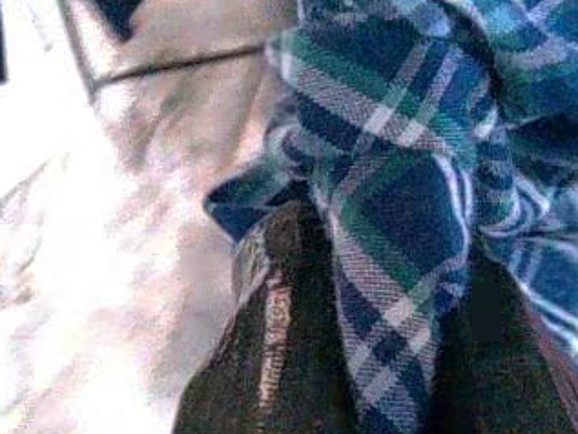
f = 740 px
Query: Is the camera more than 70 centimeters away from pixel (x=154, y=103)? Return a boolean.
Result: true
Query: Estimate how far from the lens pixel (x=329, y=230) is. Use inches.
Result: It's about 2.8 inches away.
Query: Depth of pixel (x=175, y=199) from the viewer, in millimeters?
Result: 1077 millimeters, roughly.
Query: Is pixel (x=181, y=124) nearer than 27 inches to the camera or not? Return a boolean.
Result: false
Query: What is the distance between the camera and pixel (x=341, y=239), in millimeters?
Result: Maybe 68 millimeters.
